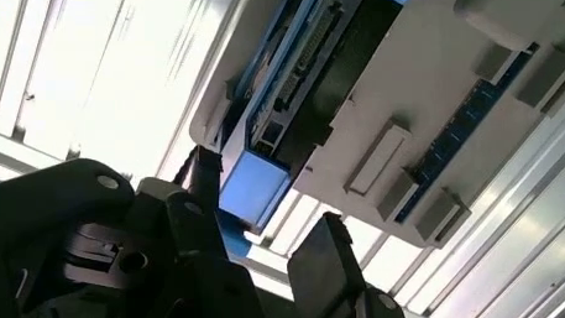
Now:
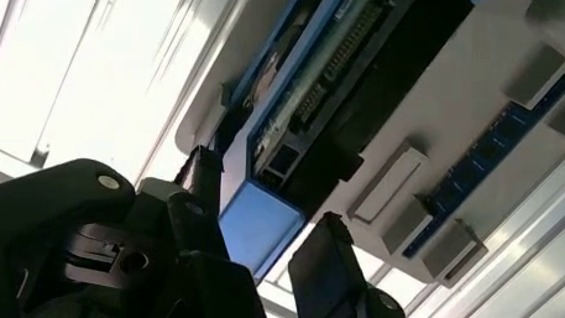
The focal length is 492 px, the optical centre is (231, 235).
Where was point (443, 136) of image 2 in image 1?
[422, 114]
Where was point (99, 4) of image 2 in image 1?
[118, 20]
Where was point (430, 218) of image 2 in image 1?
[416, 186]
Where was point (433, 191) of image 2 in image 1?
[419, 163]
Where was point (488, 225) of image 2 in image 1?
[473, 191]
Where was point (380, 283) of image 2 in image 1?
[379, 250]
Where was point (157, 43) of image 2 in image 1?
[169, 50]
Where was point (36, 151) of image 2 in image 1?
[70, 151]
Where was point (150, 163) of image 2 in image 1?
[168, 154]
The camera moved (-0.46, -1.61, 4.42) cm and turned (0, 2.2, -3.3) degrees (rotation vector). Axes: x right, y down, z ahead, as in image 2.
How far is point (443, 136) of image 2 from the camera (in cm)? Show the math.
In image 1: (422, 114)
Lens distortion: small
Corrected for the turn = (422, 114) rotated by (0, -2.2, 3.3) degrees = (407, 126)
Disparity in x = 407 - 443 = -36 px
Pixels from centre = 407 - 231 = 176 px
Depth = (focal length * move right - pixels from centre * move ahead) / disparity = (492 * (-0.46) - 176 * 4.42) / (-36) = (-226.32 - 777.92) / (-36) = -1004.24 / (-36) = 27.9 cm
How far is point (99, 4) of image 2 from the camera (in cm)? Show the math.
In image 1: (118, 20)
Lens distortion: small
Corrected for the turn = (118, 20) rotated by (0, -2.2, 3.3) degrees = (111, 11)
Disparity in x = 111 - 99 = 12 px
Pixels from centre = 111 - 231 = -120 px
Depth = (focal length * move right - pixels from centre * move ahead) / disparity = (492 * (-0.46) - (-120) * 4.42) / 12 = (-226.32 - (-530.4)) / 12 = 304.08 / 12 = 25.3 cm
